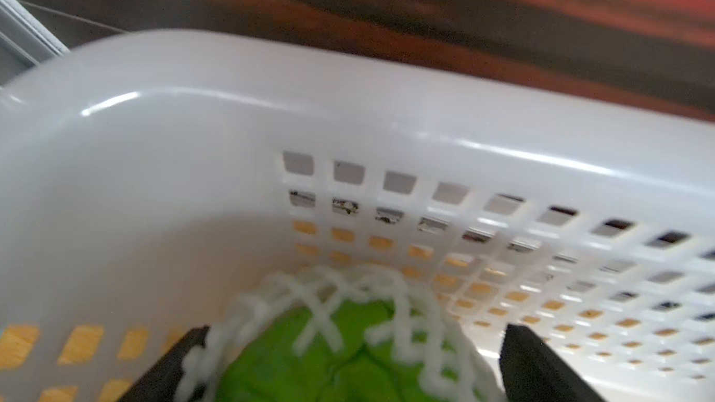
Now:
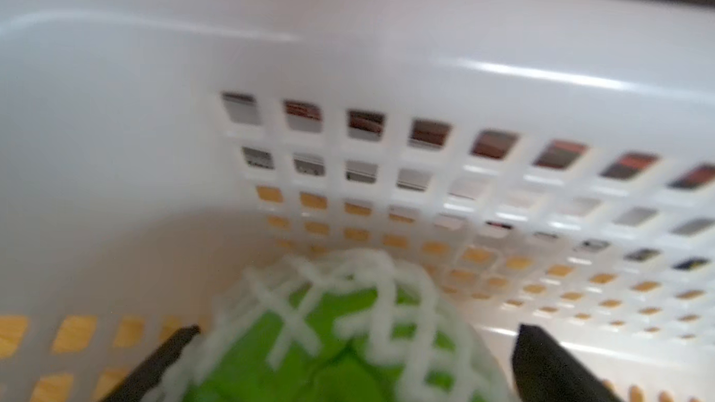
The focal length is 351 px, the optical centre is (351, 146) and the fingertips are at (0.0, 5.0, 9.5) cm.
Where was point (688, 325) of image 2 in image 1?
[666, 359]
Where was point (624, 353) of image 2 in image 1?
[609, 382]
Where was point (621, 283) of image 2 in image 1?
[606, 318]
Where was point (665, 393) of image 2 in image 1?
out of view
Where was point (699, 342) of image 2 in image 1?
[676, 375]
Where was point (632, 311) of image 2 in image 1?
[616, 343]
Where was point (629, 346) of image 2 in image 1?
[614, 375]
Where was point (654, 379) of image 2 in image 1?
out of view
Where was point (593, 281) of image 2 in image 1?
[582, 316]
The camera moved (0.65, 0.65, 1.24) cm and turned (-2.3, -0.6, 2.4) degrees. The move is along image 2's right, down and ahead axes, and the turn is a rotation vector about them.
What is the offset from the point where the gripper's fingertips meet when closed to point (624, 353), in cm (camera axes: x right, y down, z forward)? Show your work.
In image 1: (609, 382)
Lens distortion: small
Corrected for the turn = (609, 382) rotated by (2.3, 0.6, -2.4) degrees = (617, 353)
Shift in x = 617 - 624 = -7 px, too small to triangulate
Depth by eye ~ 11.9 cm
Right of the camera ~ 9.3 cm
Down from the camera ~ 6.6 cm
Offset = (right, down, depth) - fingertips = (9.3, 6.6, 11.9) - (0.0, 5.0, 9.5) = (9.3, 1.6, 2.4) cm
Between the fingers? no
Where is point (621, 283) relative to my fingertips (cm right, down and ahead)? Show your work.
In image 1: (606, 318)
Lens distortion: small
Corrected for the turn = (606, 318) rotated by (2.3, 0.6, -2.4) degrees = (614, 291)
Shift in y = 291 - 283 = 8 px, too small to triangulate
Depth by eye ~ 8.8 cm
Right of the camera ~ 6.8 cm
Down from the camera ~ 3.2 cm
Offset = (right, down, depth) - fingertips = (6.8, 3.2, 8.8) - (0.0, 5.0, 9.5) = (6.8, -1.8, -0.7) cm
Between the fingers? no
